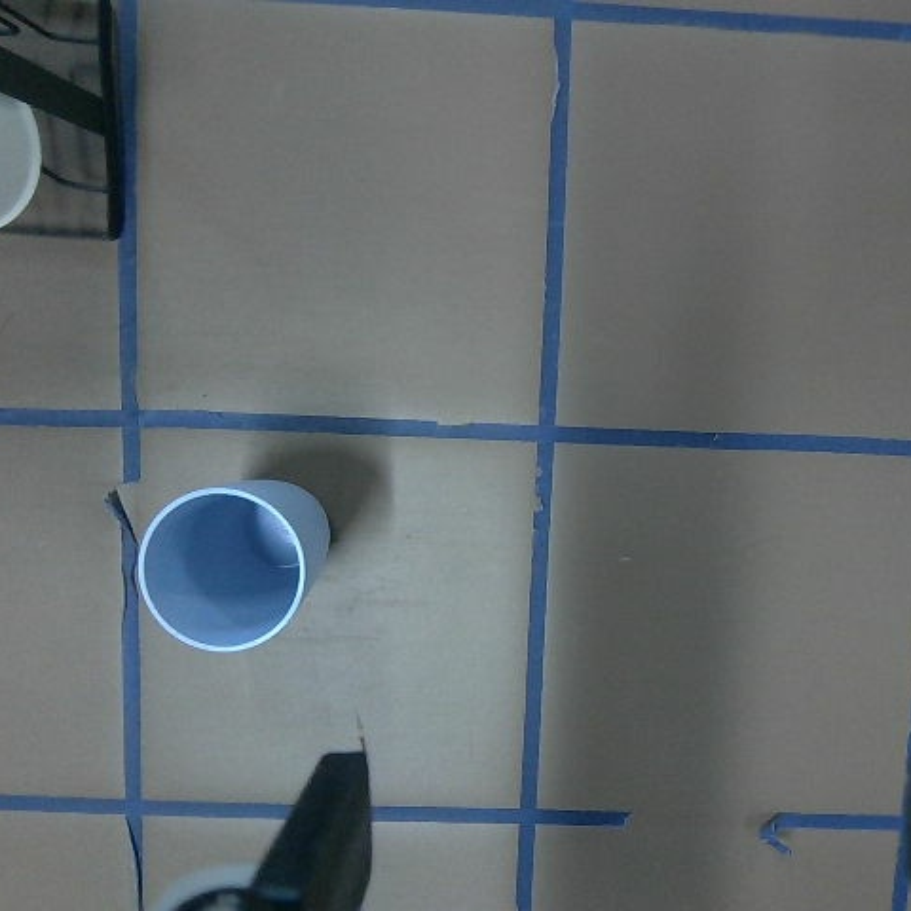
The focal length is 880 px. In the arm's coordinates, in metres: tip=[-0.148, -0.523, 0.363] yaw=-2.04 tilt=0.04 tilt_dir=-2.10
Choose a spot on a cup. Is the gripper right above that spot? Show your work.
Cup: at (230, 558)
Spot straight below the gripper: (562, 489)
Offset right in the image ≈ -0.190 m
Offset up in the image ≈ -0.034 m
Image right, in the arm's axes = (cos(yaw), sin(yaw)) = (cos(-2.04), sin(-2.04)) = (-0.452, -0.892)
Image up, in the arm's axes = (-sin(yaw), cos(yaw)) = (0.892, -0.452)
Move = offset right * image right + offset up * image up = -0.190 * (-0.452, -0.892) + (-0.034) * (0.892, -0.452) = (0.056, 0.185) m
New position = tip + move = (-0.148, -0.523) + (0.056, 0.185) = (-0.092, -0.338) m
Distance to move = sqrt(0.056^2 + 0.185^2) = 0.193 m
Lined up (within 0.02 m)? 0.193 >= 0.02, so no
